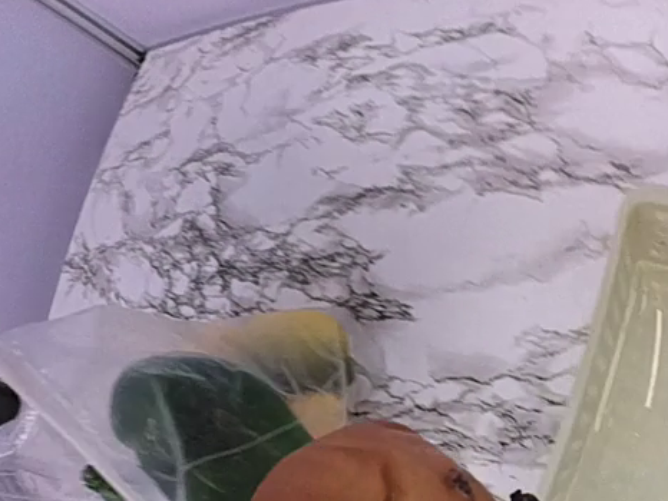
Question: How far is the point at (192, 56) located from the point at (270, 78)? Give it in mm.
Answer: The distance is about 186 mm.

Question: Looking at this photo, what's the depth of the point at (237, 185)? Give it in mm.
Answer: It's about 481 mm away.

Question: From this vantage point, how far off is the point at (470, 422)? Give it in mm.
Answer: The point at (470, 422) sits about 293 mm away.

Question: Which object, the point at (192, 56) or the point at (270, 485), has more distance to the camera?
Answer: It's the point at (192, 56).

